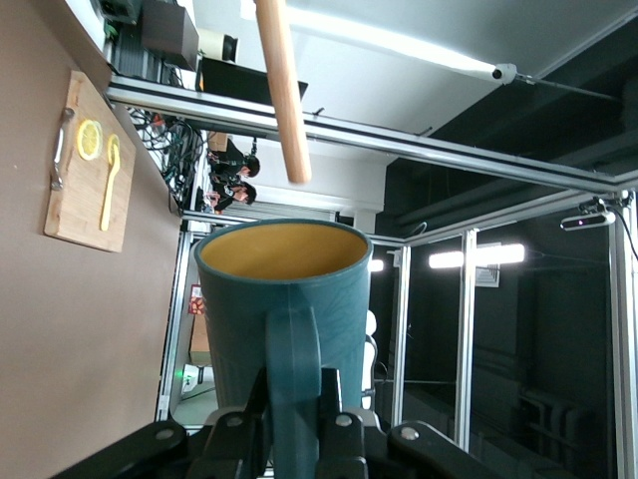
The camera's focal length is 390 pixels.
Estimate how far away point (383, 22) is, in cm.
311.5
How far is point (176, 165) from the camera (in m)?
1.42
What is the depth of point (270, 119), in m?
0.73
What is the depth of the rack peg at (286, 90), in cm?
15.3
